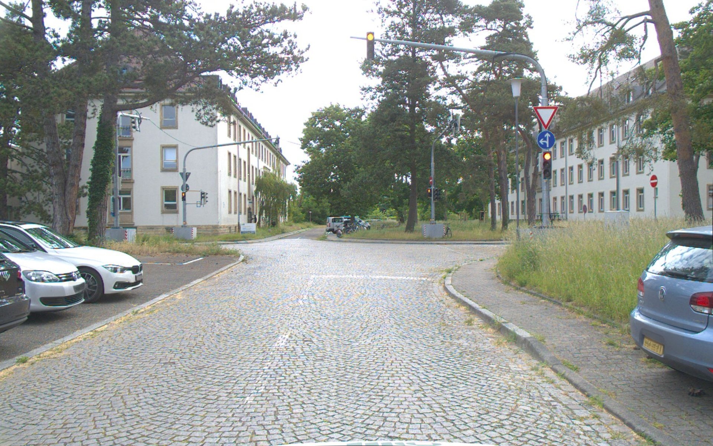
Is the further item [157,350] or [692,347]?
[157,350]

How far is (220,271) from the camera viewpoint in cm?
1905

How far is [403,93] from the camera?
44.9 metres

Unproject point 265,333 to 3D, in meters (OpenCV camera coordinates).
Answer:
(-1.34, 1.49, 8.28)

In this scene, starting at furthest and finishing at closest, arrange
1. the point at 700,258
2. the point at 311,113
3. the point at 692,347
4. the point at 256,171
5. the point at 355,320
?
the point at 256,171 > the point at 311,113 > the point at 355,320 > the point at 700,258 > the point at 692,347

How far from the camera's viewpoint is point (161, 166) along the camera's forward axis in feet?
171

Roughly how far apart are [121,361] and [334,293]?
6.06 metres

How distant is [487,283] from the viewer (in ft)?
45.5

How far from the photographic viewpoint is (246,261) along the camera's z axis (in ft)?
75.9

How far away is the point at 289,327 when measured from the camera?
8.59 meters

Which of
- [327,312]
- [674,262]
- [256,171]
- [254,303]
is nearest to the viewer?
[674,262]

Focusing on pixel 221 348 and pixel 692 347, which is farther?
pixel 221 348

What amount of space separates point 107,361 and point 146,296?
6.12 meters

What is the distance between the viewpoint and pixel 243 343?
298 inches

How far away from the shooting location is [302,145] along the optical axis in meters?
62.1

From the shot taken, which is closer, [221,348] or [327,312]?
[221,348]

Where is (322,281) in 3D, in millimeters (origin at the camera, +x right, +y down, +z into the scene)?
(-979, 1462, 14753)

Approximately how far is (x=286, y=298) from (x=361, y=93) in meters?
38.1

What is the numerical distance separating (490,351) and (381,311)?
3.19 meters

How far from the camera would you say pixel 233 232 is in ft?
194

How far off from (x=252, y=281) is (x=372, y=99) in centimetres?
3563

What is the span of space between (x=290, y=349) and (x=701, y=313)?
4431 mm

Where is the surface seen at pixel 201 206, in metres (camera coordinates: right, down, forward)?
(-13.99, -1.05, 52.19)
